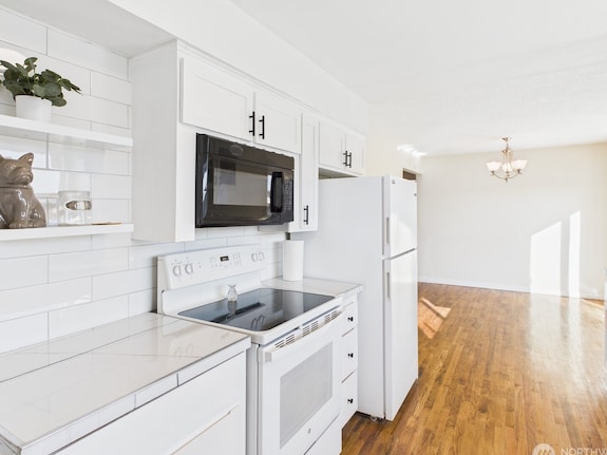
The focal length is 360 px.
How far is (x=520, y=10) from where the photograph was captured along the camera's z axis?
182 centimetres

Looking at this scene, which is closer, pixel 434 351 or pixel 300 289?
pixel 300 289

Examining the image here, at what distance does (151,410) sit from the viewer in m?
1.04

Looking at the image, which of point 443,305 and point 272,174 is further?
point 443,305

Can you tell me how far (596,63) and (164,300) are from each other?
3.17 metres

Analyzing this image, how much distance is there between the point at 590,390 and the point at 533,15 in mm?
2700

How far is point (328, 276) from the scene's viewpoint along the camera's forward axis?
8.41ft

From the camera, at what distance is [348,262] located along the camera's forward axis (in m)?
2.48

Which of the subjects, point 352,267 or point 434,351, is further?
point 434,351

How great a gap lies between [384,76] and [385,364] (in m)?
2.04

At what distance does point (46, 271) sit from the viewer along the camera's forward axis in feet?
4.56

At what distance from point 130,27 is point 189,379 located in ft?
4.29

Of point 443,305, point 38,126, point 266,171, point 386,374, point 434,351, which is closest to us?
point 38,126

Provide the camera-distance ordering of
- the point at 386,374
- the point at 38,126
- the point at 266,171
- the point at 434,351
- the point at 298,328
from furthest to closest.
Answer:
1. the point at 434,351
2. the point at 386,374
3. the point at 266,171
4. the point at 298,328
5. the point at 38,126

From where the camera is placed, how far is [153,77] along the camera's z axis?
157cm

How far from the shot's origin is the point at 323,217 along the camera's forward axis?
8.46ft

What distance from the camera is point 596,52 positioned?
2.31 m

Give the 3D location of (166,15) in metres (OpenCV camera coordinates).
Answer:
(-0.54, -0.83, 1.40)

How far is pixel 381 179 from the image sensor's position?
2365 millimetres

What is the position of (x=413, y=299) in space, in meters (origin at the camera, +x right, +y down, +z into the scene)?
(0.84, 0.55, 2.81)

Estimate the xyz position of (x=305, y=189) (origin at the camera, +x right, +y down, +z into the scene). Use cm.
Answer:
(1, -25, 238)

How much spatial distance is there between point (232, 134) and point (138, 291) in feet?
2.84

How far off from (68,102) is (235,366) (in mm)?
1230
